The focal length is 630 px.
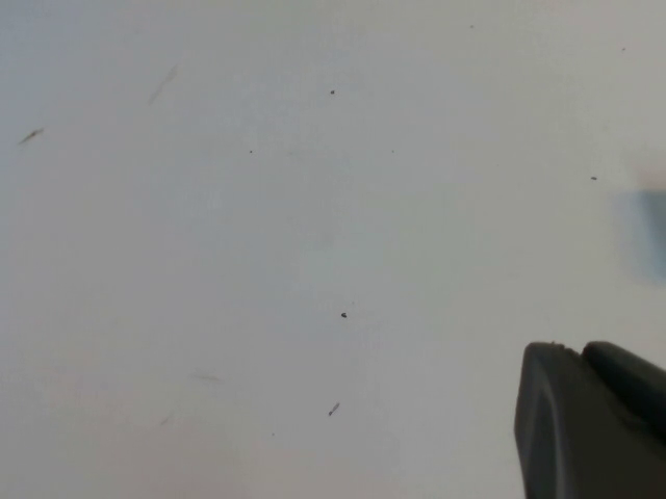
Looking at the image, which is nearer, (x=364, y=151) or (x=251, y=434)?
(x=251, y=434)

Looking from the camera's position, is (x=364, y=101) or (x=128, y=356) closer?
(x=128, y=356)

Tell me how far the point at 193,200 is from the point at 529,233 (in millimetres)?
192

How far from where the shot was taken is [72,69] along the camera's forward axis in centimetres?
50.3

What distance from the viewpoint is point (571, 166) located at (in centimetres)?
36.1

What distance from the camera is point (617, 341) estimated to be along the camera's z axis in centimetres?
27.1

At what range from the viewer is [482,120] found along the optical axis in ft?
1.330

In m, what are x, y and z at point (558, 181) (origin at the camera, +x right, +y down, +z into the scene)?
(0.128, -0.043, 0.353)

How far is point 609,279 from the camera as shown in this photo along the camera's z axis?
0.974 ft

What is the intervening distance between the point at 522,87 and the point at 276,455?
1.001ft

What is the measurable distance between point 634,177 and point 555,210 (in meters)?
0.053

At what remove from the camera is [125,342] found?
299 mm

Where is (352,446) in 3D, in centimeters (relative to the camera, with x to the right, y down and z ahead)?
(0.9, 7.4, 24.8)

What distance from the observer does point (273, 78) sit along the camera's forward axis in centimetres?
47.1

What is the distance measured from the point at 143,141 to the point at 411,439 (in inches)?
10.98

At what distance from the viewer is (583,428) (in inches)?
3.09

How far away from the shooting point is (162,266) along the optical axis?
33.5cm

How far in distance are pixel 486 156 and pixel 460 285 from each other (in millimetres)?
109

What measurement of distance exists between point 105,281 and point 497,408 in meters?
0.206

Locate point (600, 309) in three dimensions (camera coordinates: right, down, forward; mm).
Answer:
(122, 23, 285)

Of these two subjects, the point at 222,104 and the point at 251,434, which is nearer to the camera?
the point at 251,434
